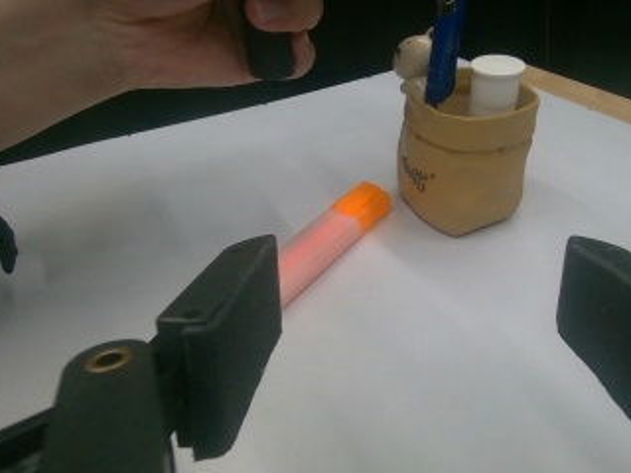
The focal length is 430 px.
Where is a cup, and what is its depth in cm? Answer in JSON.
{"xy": [462, 168], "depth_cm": 23.2}
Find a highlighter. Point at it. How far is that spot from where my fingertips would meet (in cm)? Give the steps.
Where the fingertips would meet: pixel (406, 261), depth ≈ 11.2 cm
Highlighter: pixel (336, 237), depth ≈ 24.7 cm
Forward = object depth − fingertip depth = 24.7 − 11.2 = 13.5 cm
Right of the fingertips ≈ -3.0 cm
Down from the fingertips ≈ -0.6 cm
Distance = √(forward² + right² + down²) = √(13.5² + (-3.0)² + (-0.6)²) = 13.8 cm
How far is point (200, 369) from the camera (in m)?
0.065
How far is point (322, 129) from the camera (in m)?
0.389
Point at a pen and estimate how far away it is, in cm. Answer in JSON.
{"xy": [444, 46], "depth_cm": 21.9}
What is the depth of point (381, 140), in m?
0.368
